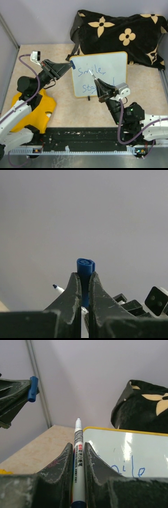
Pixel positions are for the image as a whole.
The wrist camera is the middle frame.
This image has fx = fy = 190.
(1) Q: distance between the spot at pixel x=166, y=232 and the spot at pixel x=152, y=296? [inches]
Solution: Looks like 20.8 inches.
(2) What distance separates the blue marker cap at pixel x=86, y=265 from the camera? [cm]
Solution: About 14.2 centimeters from the camera.
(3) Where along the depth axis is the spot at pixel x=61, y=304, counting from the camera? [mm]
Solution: I'd say 93 millimeters.
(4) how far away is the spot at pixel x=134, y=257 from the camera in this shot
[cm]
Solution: The spot at pixel x=134, y=257 sits about 81.5 centimeters away.
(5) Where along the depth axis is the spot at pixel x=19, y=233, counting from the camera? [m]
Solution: Maybe 0.805 meters.
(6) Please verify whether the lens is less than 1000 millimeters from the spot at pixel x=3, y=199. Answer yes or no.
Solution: Yes.
